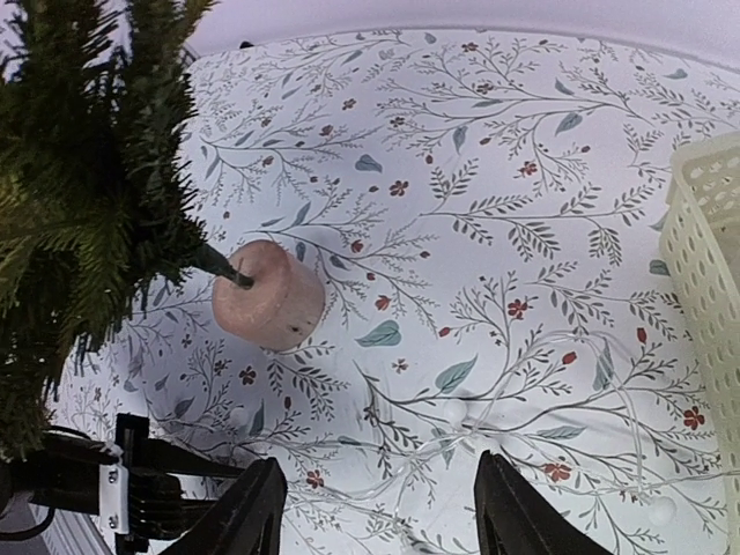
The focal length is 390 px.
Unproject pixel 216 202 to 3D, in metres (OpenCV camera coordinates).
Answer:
(-0.177, -0.083, 0.423)

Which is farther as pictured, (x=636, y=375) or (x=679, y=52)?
(x=679, y=52)

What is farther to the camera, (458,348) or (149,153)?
(458,348)

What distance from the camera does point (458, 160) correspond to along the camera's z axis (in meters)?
0.312

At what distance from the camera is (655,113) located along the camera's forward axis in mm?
253

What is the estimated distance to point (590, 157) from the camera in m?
0.264

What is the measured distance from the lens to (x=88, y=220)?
15.1cm

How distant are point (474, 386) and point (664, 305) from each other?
0.136 meters

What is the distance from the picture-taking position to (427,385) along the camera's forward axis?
250 mm

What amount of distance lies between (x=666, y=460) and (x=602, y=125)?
253 millimetres

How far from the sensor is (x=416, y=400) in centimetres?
24.9

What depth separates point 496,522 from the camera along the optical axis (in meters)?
0.079

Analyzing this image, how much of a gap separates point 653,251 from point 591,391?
105 mm

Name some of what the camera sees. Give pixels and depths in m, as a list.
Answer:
- cream basket [707, 266]: 0.150 m

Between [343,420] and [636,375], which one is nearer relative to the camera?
[636,375]

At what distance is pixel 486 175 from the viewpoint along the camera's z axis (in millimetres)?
295

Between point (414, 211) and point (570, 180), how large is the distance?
0.125 m

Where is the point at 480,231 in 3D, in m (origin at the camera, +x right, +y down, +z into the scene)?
(0.079, -0.032, 0.278)
